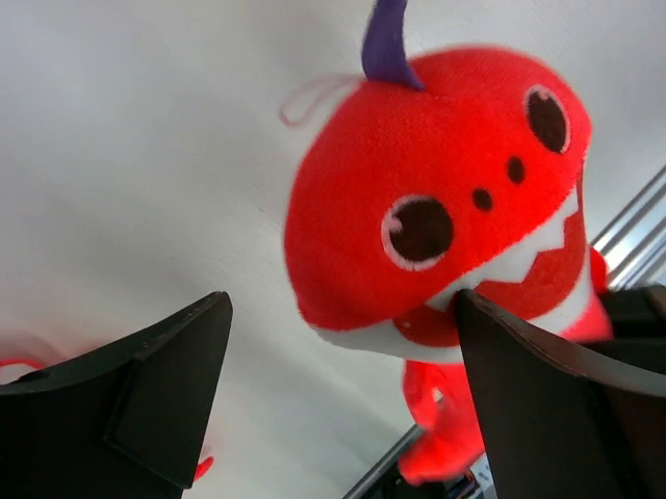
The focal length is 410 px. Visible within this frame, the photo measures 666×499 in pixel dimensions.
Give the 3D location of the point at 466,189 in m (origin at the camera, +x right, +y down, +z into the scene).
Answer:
(0.041, -0.019, 0.130)

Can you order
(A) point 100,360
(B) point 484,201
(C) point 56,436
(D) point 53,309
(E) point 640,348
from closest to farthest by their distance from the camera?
(C) point 56,436 → (A) point 100,360 → (B) point 484,201 → (E) point 640,348 → (D) point 53,309

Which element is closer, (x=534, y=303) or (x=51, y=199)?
(x=534, y=303)

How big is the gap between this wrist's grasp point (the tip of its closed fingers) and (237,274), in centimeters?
23.1

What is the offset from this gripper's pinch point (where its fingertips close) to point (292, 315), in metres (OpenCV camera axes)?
(-0.043, 0.042, 0.231)

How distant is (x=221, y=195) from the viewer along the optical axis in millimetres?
342

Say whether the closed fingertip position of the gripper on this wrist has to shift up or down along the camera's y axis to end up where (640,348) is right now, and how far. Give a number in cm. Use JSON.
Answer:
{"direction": "down", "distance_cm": 2.0}

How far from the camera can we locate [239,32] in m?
0.314

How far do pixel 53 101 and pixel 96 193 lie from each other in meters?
0.073

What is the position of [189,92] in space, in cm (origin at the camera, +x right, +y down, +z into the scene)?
(-11.7, -12.5, 31.8)

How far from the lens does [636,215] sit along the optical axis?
1.376 ft

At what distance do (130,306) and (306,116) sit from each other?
0.730 feet

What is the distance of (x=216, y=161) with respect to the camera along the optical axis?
13.19 inches

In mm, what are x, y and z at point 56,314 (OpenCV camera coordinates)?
(-240, 55, 342)

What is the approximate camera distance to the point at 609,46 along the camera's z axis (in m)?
0.370

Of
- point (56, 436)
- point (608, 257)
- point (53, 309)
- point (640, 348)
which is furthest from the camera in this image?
point (608, 257)

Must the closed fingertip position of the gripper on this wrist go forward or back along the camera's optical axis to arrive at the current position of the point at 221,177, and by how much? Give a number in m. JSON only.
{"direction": "forward", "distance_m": 0.189}

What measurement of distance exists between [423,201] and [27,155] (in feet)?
1.070

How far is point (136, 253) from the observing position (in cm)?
34.2

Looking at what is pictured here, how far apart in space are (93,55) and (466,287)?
1.052 ft

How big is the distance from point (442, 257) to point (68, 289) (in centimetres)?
33.4

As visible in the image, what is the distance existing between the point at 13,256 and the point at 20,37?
0.165 meters

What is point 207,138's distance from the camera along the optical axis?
0.329 metres

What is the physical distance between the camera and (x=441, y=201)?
130 millimetres

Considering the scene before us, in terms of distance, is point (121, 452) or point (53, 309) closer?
point (121, 452)

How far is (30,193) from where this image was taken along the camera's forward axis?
0.316 metres

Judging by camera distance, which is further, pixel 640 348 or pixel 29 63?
pixel 29 63
